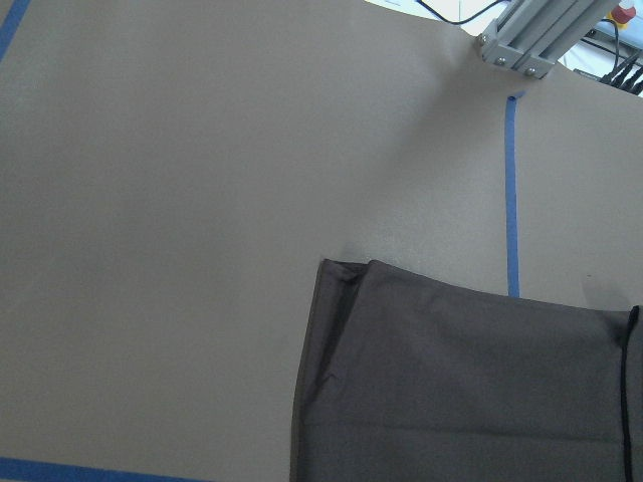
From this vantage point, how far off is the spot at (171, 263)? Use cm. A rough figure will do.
approx. 30 cm

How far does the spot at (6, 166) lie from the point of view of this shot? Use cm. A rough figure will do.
approx. 29 cm

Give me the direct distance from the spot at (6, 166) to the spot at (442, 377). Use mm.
approx. 318 mm

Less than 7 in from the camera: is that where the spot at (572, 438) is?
no

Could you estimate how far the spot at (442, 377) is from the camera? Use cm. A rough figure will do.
approx. 33 cm

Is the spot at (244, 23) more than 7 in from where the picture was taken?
yes

